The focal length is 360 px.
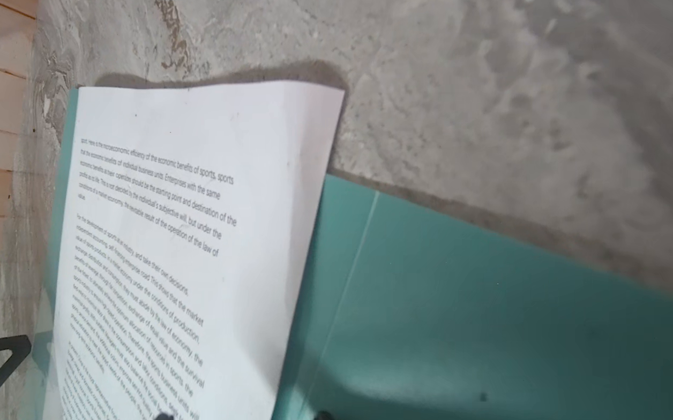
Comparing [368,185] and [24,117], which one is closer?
[368,185]

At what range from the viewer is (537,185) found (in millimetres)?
80

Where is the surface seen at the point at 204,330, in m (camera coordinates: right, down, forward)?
(-0.049, 0.042, 0.125)

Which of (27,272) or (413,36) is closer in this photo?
(413,36)

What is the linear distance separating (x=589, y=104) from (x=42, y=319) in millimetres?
337

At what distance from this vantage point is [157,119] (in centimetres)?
15.8

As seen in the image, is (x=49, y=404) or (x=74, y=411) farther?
(x=49, y=404)

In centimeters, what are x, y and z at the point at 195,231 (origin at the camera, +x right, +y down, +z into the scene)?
(-5.6, 0.8, 13.3)

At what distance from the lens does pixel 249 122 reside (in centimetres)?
12.3

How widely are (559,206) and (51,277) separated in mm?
304

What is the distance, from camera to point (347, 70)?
0.10 m

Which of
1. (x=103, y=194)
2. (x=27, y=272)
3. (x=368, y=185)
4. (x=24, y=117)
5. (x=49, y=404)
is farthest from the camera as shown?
(x=24, y=117)

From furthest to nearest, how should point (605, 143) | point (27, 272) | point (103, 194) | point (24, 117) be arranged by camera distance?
point (24, 117) → point (27, 272) → point (103, 194) → point (605, 143)

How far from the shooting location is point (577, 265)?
0.246 feet

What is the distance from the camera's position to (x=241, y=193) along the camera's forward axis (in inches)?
4.76

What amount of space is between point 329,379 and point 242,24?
11.6cm

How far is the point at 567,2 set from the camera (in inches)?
3.17

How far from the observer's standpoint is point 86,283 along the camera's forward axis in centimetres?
19.1

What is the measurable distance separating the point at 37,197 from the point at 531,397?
1.181 ft

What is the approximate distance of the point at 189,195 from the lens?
0.14m

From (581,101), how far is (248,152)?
0.08 m

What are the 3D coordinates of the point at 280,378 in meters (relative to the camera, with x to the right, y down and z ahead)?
(-0.017, 0.048, 0.106)

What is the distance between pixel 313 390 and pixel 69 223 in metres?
0.22
